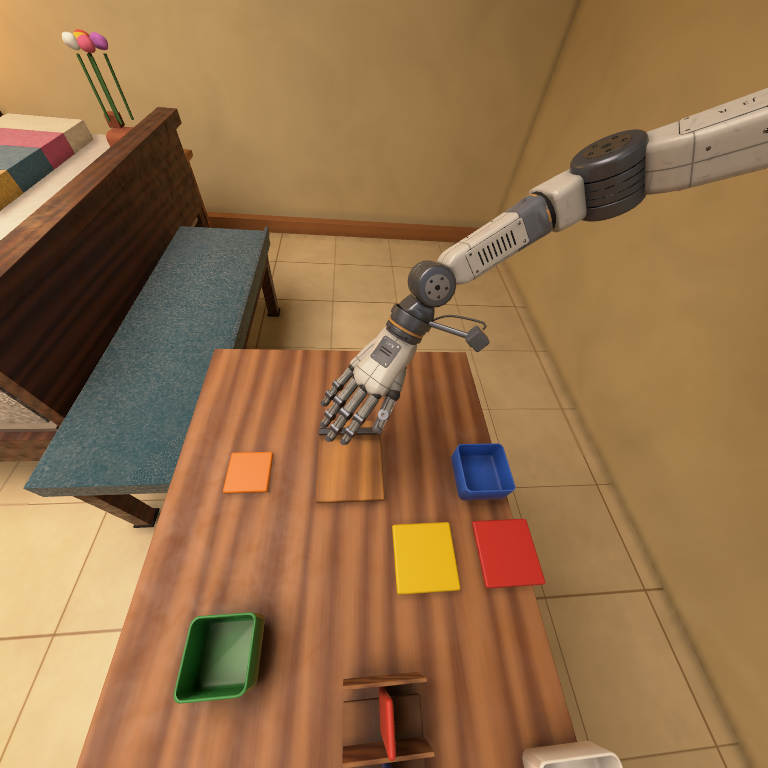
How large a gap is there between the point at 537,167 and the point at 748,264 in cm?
155.2

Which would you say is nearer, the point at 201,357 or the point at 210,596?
the point at 210,596

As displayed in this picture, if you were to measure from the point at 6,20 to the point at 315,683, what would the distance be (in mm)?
3201

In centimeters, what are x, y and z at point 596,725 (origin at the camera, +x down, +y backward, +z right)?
(108.5, -102.4, 67.5)

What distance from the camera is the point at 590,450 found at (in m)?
1.623

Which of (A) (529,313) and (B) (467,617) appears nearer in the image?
(B) (467,617)

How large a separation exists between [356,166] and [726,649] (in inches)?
119.69

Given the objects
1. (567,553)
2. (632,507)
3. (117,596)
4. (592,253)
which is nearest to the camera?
(117,596)

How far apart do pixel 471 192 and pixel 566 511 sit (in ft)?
7.610

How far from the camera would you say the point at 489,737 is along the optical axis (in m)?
0.409

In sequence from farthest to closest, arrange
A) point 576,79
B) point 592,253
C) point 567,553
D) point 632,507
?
point 576,79, point 592,253, point 632,507, point 567,553

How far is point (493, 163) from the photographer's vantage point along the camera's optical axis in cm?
235.0

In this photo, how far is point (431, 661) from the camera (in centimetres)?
44.8

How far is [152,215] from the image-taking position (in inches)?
57.07

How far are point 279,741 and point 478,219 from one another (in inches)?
120.06

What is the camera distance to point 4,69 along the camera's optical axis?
181.2 centimetres

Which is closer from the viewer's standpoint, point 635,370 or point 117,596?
point 117,596

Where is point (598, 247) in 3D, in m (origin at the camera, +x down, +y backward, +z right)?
(-0.683, -1.613, 1.073)

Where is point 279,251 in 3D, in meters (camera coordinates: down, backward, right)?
(-0.984, -2.394, -0.776)

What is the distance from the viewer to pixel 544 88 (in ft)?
6.655

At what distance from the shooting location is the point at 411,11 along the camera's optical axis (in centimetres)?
173.6

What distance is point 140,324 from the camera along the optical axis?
3.893 ft

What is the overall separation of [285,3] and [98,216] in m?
1.582
